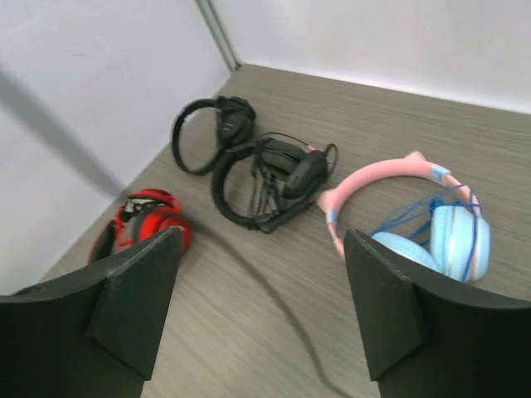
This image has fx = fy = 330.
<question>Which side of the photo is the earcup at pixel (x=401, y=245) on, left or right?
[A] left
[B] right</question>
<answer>B</answer>
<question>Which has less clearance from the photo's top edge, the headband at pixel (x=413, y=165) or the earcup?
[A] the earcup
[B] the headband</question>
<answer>B</answer>
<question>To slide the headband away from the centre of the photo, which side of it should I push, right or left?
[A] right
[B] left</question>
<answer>B</answer>
